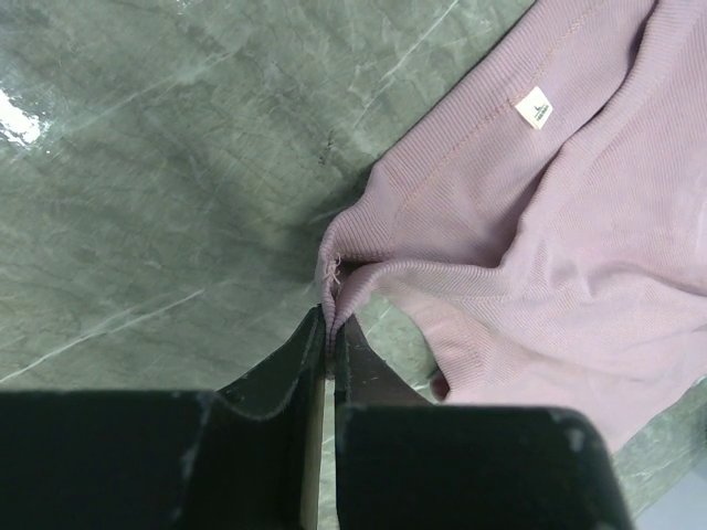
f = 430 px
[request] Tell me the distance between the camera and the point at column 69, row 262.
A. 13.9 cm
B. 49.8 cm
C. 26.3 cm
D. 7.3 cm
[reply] A. 13.9 cm
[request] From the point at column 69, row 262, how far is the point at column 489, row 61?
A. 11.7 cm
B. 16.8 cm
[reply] B. 16.8 cm
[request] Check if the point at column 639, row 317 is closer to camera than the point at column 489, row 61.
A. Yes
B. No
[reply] B. No
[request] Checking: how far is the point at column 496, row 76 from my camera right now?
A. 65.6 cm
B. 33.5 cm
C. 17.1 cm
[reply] C. 17.1 cm
